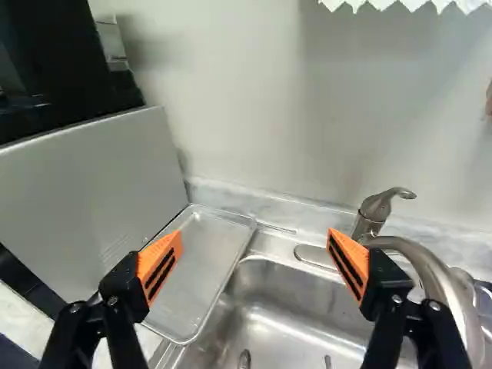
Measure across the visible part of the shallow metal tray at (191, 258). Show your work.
True size: about 32.3 cm
Endpoints: (153, 330), (218, 210)
Size in the image = sqrt((218 - 153)^2 + (330 - 210)^2) = 136 px
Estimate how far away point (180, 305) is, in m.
0.360
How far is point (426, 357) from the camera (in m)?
0.087
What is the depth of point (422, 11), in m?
0.259
